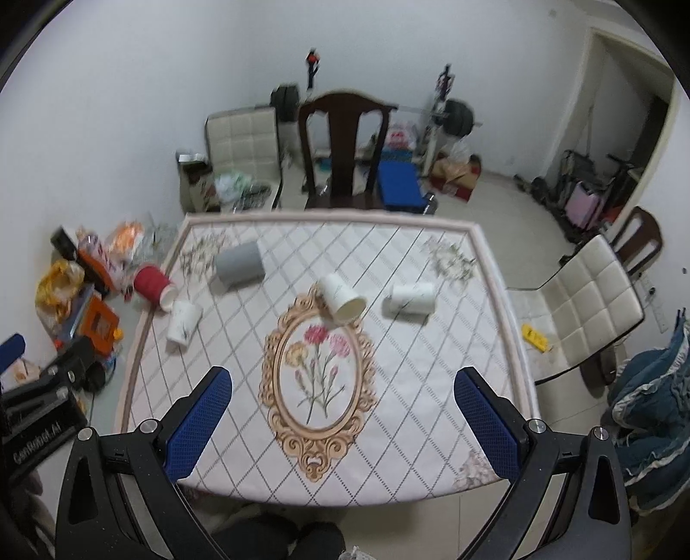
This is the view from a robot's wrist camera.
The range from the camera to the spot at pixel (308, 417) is 44 centimeters.
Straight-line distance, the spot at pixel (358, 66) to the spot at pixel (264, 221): 180 centimeters.
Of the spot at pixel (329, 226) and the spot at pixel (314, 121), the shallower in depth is the spot at pixel (329, 226).
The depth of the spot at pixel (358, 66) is 153 centimeters.
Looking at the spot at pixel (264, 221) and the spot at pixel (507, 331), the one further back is the spot at pixel (264, 221).
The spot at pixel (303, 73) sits 155 centimeters from the camera.
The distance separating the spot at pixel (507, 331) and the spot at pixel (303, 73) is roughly 221 centimeters.
